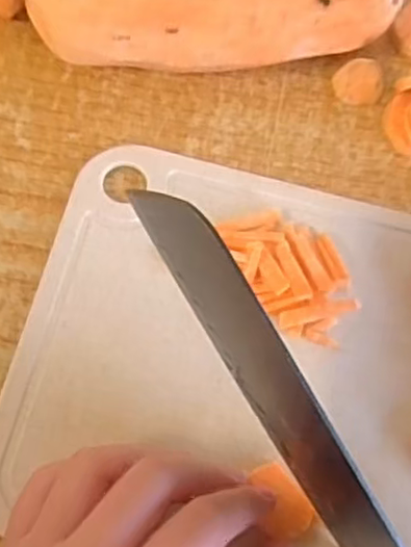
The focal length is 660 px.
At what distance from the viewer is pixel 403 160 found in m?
0.318

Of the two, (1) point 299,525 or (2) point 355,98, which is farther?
(2) point 355,98

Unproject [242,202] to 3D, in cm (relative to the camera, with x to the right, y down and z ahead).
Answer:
(1.5, -3.1, 29.4)

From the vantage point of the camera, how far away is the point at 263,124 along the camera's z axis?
1.034ft

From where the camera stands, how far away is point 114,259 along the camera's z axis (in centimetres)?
27.9

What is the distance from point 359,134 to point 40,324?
0.561 ft

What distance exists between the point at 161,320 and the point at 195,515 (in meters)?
0.089

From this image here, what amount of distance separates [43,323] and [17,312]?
1.3 cm

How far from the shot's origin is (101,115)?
0.306 meters

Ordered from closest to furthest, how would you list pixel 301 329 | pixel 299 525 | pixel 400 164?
pixel 299 525 < pixel 301 329 < pixel 400 164

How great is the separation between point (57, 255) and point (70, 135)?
6.0 centimetres

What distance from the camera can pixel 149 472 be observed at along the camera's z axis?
21.5 centimetres

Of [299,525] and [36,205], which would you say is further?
[36,205]

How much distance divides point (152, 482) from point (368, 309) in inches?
4.86

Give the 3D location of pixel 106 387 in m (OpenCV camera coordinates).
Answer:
(-0.040, 0.046, 0.262)

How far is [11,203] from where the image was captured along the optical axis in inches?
11.23

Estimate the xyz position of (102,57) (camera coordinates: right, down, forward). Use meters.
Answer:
(-0.046, -0.094, 0.292)

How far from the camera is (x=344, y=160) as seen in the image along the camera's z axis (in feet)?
1.034

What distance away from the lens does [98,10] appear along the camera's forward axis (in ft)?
0.909

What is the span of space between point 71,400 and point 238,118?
0.152 meters

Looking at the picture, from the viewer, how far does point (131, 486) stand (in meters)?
0.212

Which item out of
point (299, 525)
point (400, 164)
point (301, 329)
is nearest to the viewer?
point (299, 525)

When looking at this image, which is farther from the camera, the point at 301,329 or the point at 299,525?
the point at 301,329
